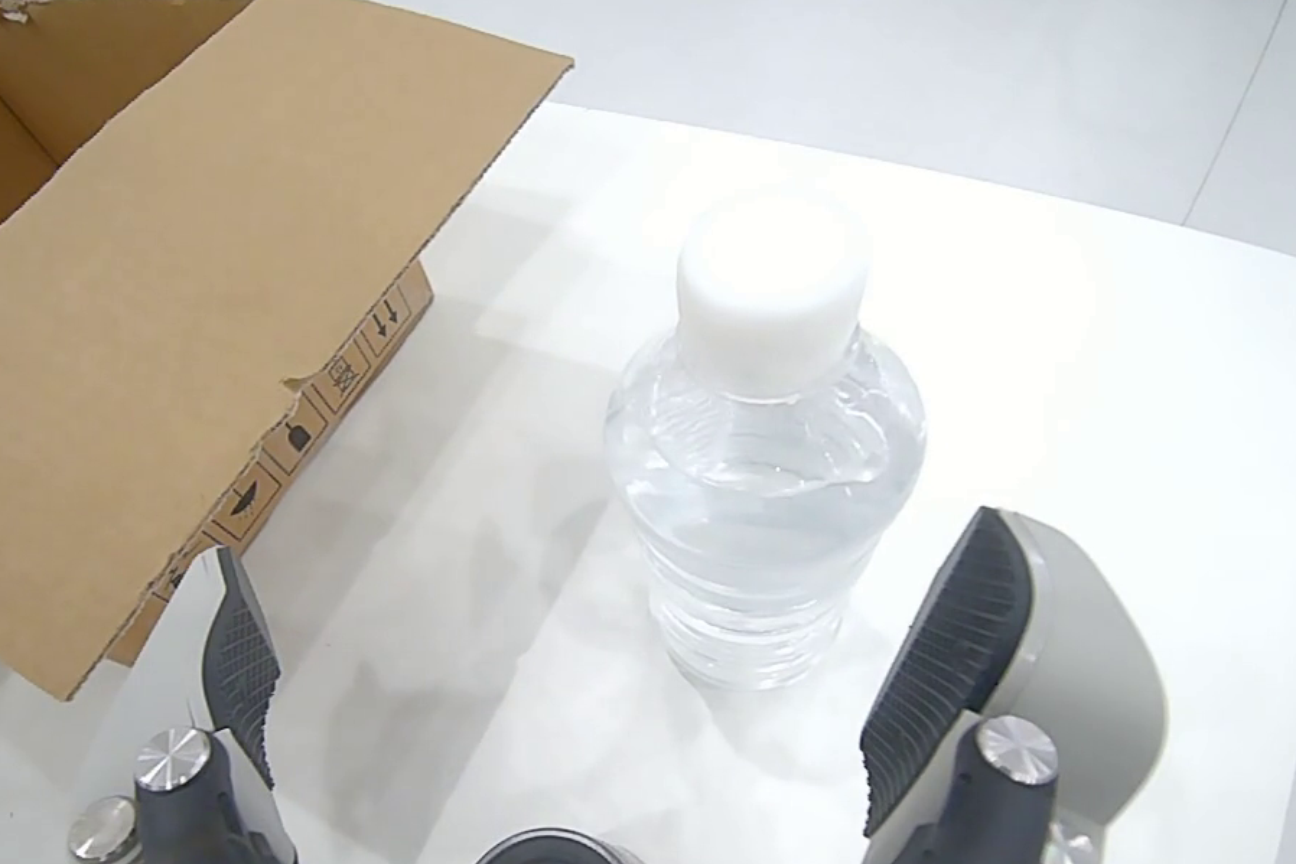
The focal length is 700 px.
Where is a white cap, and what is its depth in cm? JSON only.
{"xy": [772, 267], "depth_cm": 10.5}
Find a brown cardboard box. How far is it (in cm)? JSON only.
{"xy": [41, 257], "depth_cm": 19.2}
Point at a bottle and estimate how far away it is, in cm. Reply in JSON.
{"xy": [765, 436], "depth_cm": 12.4}
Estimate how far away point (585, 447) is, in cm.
31.5
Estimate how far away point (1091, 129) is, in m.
1.263
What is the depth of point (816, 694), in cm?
24.8
